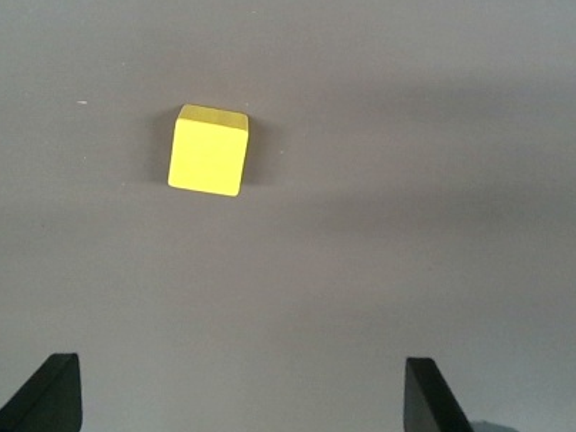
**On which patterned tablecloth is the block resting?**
There is no patterned tablecloth; the block rests on a plain grey surface.

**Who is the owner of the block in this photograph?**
The photograph cannot show that.

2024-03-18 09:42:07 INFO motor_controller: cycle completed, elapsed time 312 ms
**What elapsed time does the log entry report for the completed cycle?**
312 ms

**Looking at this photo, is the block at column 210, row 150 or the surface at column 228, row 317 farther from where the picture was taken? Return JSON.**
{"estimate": "surface at column 228, row 317"}

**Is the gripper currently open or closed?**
The gripper is open.

